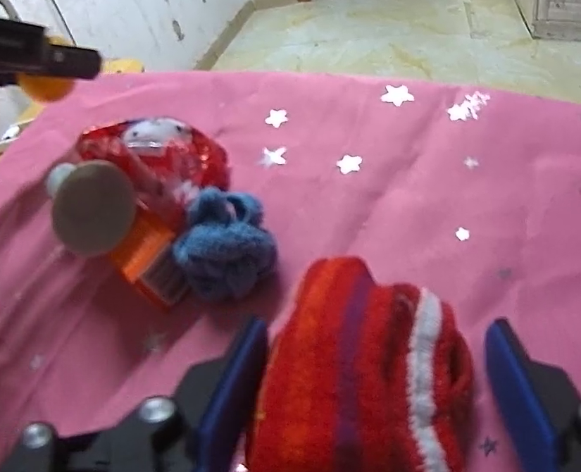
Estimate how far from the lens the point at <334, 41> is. 180.7 cm
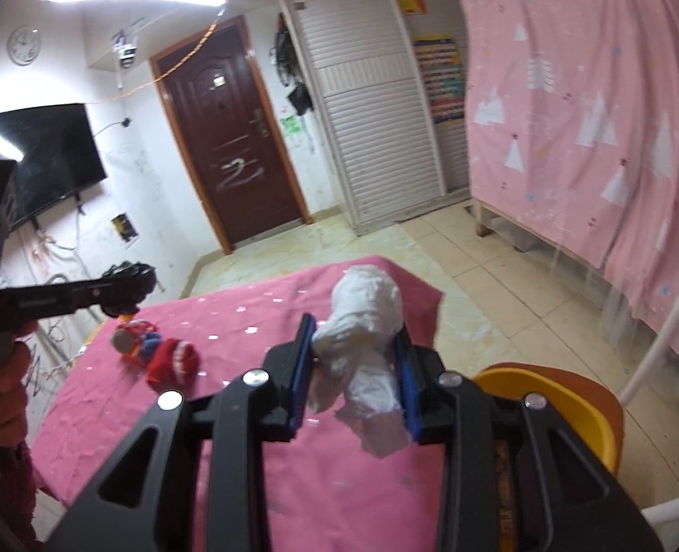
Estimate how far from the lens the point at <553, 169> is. 89.2 cm
